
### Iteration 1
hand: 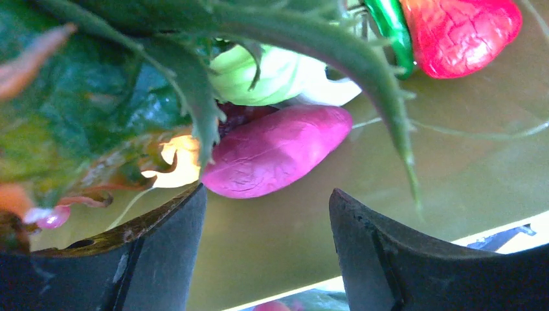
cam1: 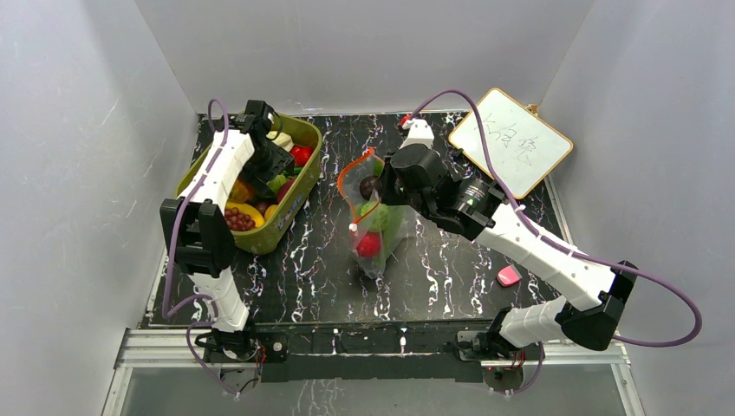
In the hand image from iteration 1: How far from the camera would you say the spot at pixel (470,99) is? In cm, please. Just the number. 18.9
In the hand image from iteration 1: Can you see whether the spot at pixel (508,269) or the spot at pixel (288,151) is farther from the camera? spot at pixel (288,151)

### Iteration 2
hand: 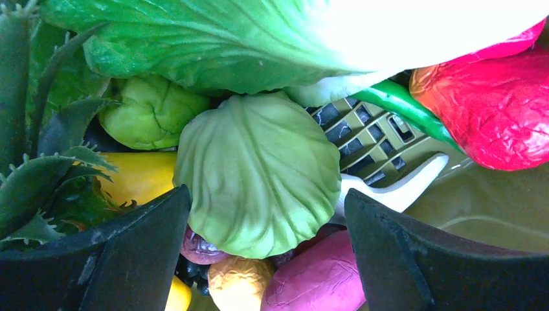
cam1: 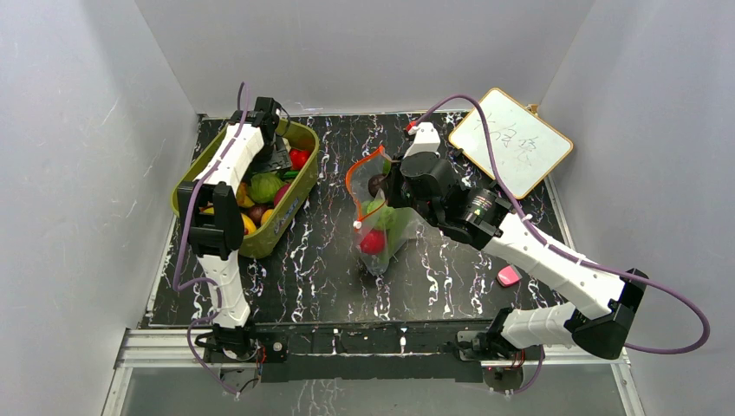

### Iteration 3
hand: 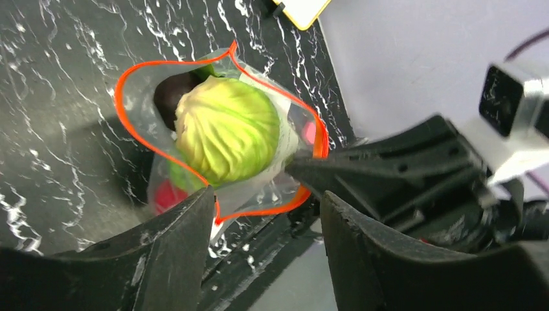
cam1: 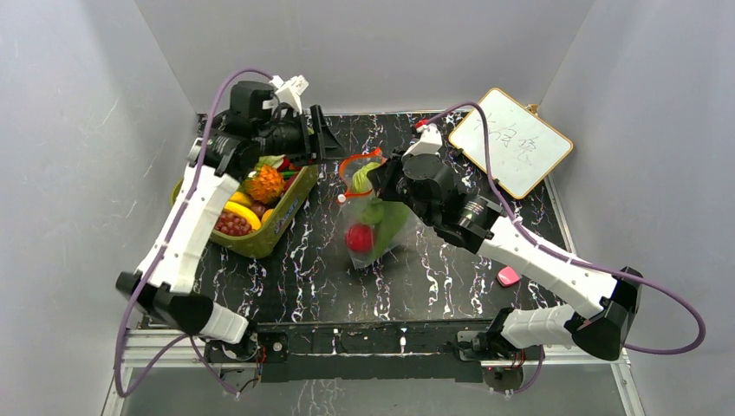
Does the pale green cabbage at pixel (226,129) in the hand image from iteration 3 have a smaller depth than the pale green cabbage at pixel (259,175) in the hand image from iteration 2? No.
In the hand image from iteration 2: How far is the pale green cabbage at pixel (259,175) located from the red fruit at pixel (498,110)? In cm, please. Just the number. 11.4
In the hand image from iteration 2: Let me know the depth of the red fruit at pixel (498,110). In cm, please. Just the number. 12.6
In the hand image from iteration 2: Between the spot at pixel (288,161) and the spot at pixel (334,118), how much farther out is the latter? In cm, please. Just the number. 6.1
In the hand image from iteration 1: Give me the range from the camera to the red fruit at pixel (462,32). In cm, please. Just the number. 15.4
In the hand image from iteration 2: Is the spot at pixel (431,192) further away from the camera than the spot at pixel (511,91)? Yes.
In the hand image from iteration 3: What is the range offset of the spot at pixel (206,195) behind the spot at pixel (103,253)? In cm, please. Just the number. 6.7
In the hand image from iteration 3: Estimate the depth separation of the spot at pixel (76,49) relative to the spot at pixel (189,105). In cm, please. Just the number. 15.4
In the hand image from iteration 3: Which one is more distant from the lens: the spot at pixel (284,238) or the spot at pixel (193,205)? spot at pixel (284,238)
